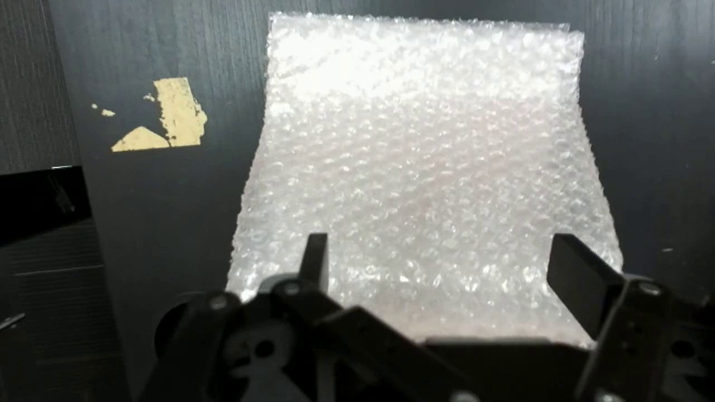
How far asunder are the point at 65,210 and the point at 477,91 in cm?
62.0

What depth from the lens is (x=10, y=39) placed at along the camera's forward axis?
96.0 centimetres

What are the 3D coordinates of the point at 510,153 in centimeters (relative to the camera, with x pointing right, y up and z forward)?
(9.3, 3.0, 25.4)

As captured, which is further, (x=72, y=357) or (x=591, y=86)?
(x=72, y=357)

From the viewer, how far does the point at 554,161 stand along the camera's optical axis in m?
0.251

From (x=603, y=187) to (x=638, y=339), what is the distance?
273 mm

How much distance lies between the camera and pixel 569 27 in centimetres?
30.3

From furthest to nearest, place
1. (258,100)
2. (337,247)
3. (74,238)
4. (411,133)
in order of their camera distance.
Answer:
(74,238) > (258,100) > (411,133) > (337,247)

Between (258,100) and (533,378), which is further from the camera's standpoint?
(258,100)

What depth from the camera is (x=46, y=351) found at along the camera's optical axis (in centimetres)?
111.0

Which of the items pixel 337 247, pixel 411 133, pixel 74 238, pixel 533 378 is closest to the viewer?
pixel 533 378

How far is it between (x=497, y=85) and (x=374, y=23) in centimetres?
9.8

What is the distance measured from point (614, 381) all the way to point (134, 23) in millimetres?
341

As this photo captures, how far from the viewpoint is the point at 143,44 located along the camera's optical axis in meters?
0.294

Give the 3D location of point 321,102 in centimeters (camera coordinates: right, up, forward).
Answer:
(-2.7, 6.8, 27.9)

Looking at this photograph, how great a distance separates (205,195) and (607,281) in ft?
0.890

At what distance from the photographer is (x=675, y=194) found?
1.075 feet

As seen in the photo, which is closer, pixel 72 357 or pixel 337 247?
pixel 337 247

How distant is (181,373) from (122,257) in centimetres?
27.8

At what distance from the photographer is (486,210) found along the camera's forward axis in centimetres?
23.9

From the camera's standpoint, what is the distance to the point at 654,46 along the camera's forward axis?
31.1cm

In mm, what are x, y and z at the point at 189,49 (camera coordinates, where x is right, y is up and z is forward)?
(-124, 110, 295)

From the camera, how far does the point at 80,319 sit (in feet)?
3.618
